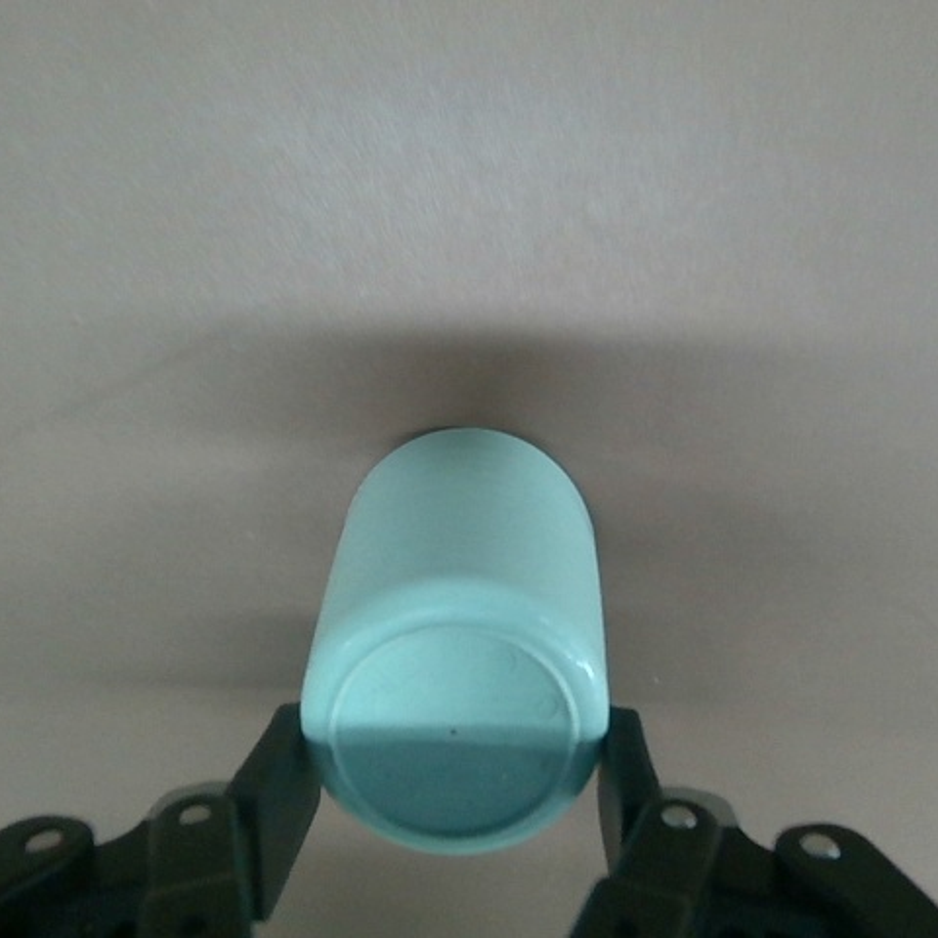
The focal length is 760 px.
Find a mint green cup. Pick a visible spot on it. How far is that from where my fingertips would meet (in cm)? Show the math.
Where the fingertips would meet: pixel (463, 747), depth ≈ 16.4 cm
Mint green cup: pixel (454, 702), depth ≈ 13.5 cm
Forward = object depth - fingertip depth = 13.5 - 16.4 = -2.9 cm
Right of the fingertips ≈ 0.0 cm
Down from the fingertips ≈ -1.8 cm
Distance = √(forward² + right² + down²) = √((-2.9)² + 0.0² + (-1.8)²) = 3.4 cm
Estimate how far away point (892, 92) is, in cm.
18.7
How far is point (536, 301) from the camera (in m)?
0.20
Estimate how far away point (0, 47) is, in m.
0.18
